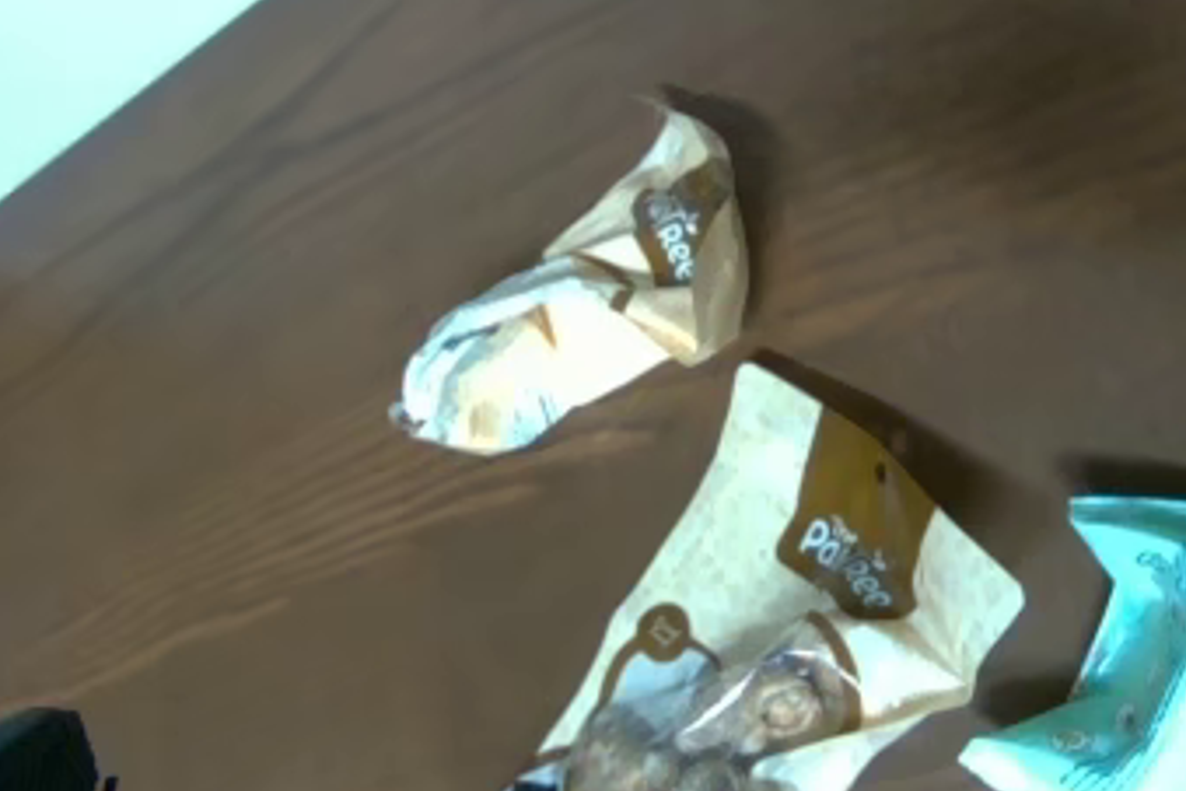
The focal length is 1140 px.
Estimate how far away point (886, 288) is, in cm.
44.3
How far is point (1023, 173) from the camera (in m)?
0.42
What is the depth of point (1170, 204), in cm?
39.7
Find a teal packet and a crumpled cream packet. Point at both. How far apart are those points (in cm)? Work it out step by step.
Teal packet: at (1170, 698), depth ≈ 32.9 cm
Crumpled cream packet: at (554, 344), depth ≈ 48.3 cm
Difference across the image ≈ 21.8 cm
Depth difference = 48.3 − 32.9 = 15.4 cm
Total distance = √(difference across the image² + depth difference²) = √(21.8² + 15.4²) = 26.7 cm
